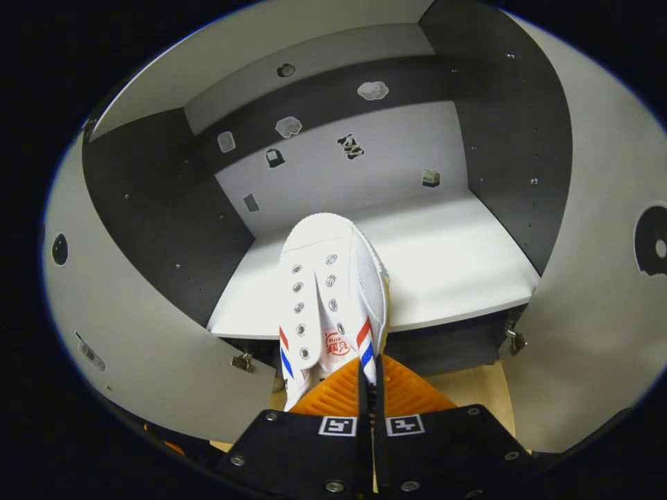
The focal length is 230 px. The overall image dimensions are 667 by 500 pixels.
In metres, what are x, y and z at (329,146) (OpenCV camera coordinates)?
(-0.013, -0.208, 0.356)

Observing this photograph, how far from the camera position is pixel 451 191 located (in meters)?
0.390

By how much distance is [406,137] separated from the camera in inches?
12.86

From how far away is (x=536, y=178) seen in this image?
0.474ft

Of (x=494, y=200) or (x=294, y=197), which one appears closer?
(x=494, y=200)

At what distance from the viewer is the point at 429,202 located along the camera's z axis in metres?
0.385

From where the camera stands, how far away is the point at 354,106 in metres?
0.298

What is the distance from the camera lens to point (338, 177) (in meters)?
0.400

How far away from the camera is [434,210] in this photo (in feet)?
1.167

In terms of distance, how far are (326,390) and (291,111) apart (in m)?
0.423

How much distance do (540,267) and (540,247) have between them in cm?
3.0

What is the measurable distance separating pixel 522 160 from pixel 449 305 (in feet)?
0.678

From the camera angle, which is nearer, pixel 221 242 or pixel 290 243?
pixel 290 243

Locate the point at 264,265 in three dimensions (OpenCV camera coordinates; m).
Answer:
(-0.134, 0.033, 0.413)

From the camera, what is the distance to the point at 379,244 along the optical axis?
0.334 metres

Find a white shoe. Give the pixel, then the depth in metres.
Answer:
(331, 292), 0.143 metres

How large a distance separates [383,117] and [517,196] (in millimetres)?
256
